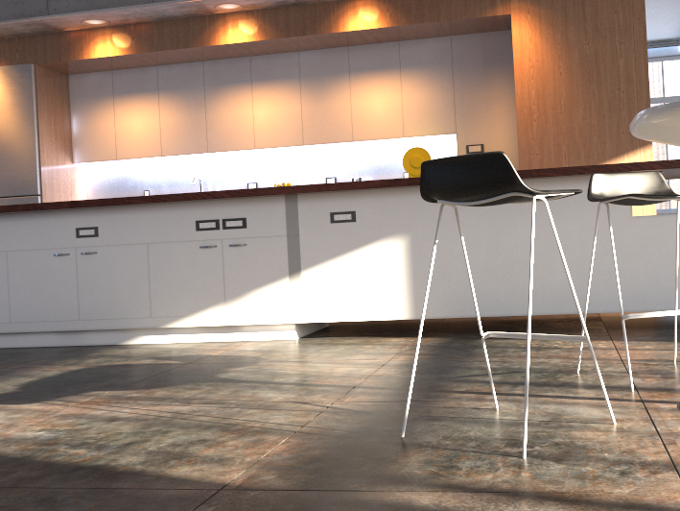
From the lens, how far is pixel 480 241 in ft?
16.6

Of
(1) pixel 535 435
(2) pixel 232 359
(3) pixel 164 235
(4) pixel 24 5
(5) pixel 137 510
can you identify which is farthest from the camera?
(4) pixel 24 5

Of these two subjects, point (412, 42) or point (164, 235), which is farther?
point (412, 42)

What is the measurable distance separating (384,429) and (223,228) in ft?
9.83

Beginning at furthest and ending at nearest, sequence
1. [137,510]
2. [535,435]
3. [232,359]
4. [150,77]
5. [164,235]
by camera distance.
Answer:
[150,77] > [164,235] > [232,359] > [535,435] > [137,510]

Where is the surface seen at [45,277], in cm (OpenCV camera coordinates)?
(-197, 14, 578)

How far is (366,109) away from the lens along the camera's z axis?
312 inches

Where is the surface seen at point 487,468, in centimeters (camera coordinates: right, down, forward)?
(38, 54, 217)

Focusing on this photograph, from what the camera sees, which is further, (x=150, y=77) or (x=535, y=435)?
(x=150, y=77)

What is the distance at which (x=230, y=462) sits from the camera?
2.40 meters

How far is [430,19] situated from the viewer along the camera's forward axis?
7.20 m

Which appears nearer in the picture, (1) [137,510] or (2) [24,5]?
(1) [137,510]

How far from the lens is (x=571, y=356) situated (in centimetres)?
398

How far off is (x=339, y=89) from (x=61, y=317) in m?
3.49

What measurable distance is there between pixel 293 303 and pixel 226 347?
19.4 inches

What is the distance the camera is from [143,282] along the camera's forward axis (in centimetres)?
561

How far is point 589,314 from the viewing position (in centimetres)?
592

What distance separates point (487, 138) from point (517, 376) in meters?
4.44

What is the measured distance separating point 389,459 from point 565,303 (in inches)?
114

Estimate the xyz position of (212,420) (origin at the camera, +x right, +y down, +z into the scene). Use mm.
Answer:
(-444, 574, 3004)

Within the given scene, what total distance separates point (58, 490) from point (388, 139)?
6065 mm

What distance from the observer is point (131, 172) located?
8.79 metres

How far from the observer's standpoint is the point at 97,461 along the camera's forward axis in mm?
2507
